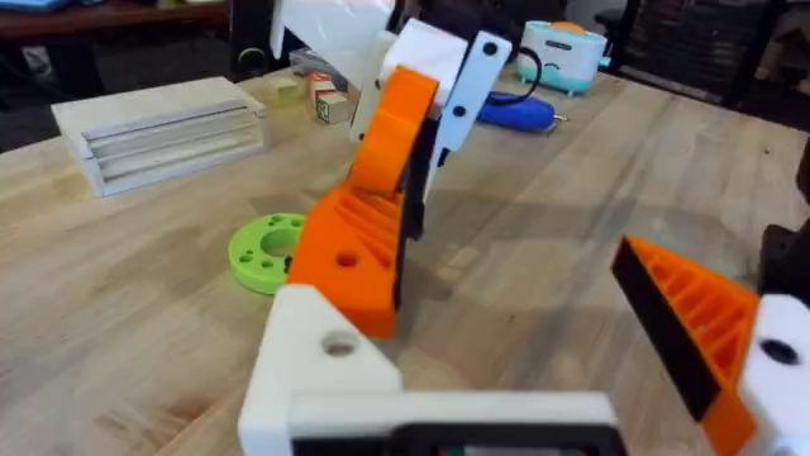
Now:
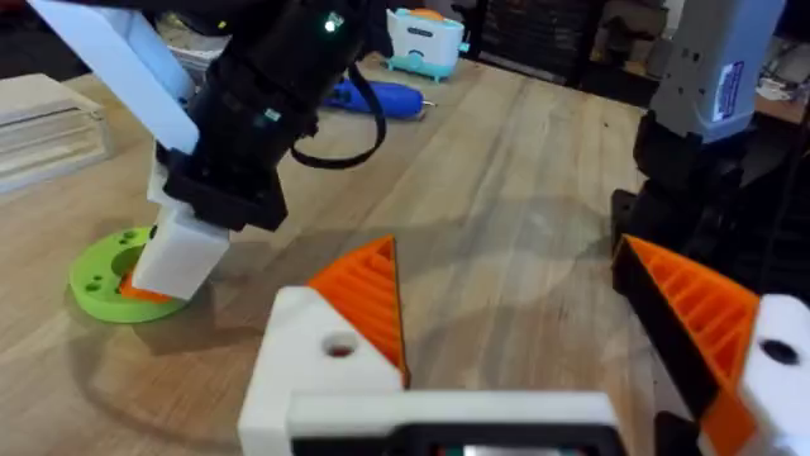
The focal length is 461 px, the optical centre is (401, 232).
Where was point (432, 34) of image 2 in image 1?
[570, 47]
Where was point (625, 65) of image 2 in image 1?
[800, 84]
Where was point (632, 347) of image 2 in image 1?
hidden
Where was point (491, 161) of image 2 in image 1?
[623, 181]
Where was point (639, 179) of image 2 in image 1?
[801, 215]
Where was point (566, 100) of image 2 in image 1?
[719, 121]
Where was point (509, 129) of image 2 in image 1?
[647, 149]
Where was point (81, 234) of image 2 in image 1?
[239, 214]
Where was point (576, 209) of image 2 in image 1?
[718, 240]
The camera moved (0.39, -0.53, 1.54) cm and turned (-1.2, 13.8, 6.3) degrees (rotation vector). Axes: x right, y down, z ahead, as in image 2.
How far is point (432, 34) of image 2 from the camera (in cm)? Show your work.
In image 1: (570, 47)
Lens distortion: small
With the camera's turn undone = (570, 47) rotated by (1.2, -13.8, -6.3) degrees = (433, 35)
Parallax in x = 433 - 432 = 1 px, too small to triangulate
Depth by eye ~ 75.8 cm
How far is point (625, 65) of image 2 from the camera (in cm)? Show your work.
In image 1: (800, 84)
Lens distortion: small
With the camera's turn undone = (800, 84) rotated by (1.2, -13.8, -6.3) degrees = (623, 65)
Parallax in x = 623 - 625 = -2 px, too small to triangulate
Depth by eye ~ 187.8 cm
